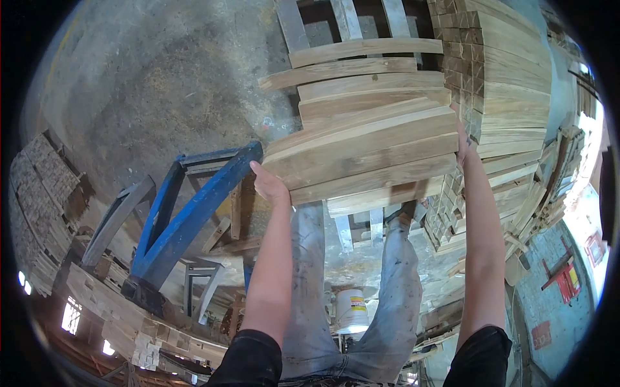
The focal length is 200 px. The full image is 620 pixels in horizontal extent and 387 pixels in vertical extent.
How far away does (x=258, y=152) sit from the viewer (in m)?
0.737

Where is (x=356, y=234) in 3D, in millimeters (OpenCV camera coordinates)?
(227, 198, 1000)

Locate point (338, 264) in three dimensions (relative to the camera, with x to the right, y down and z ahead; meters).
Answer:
(0.179, 0.481, 1.339)

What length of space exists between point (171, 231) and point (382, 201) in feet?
2.189

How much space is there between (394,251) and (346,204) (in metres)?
0.246

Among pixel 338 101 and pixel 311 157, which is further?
pixel 338 101

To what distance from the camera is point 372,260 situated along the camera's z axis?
129.2cm

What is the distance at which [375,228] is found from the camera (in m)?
0.906

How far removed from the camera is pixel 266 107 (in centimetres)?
66.1

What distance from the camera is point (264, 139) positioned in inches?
29.36

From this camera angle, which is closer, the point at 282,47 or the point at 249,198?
the point at 282,47

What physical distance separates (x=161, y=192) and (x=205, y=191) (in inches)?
8.09

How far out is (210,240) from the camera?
112.9 centimetres

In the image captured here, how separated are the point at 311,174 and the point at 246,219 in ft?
2.362

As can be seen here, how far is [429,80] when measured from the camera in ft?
1.429

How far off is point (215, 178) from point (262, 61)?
1.383 feet

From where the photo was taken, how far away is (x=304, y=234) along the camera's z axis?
63.1cm

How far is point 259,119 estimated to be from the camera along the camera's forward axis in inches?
27.18

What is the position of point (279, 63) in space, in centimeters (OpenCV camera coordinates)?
(-11.3, -45.0, 55.4)

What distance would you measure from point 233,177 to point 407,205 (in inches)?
27.26

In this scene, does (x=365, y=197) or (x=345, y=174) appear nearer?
(x=345, y=174)

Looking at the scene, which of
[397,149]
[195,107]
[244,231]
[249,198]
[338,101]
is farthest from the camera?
[244,231]

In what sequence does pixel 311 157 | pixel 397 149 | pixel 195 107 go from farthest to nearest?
pixel 195 107 > pixel 311 157 > pixel 397 149
